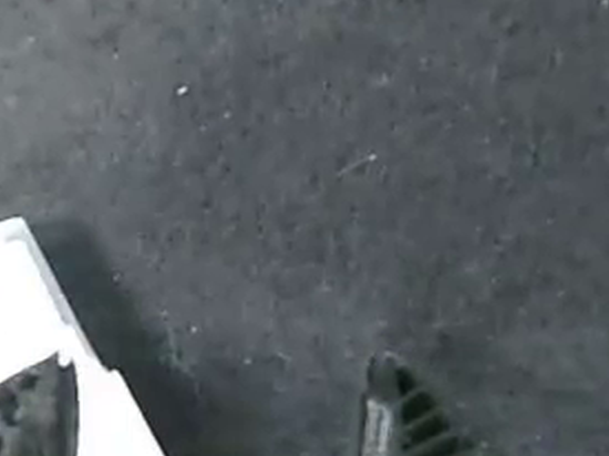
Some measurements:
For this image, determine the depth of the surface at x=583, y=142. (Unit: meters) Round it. 0.15 m
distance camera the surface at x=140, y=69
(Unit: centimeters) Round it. 15 cm
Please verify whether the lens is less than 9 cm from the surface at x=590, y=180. no
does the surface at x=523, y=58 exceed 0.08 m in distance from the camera yes
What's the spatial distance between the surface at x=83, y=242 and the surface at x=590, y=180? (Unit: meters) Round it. 0.07 m
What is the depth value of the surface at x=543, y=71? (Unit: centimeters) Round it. 14 cm
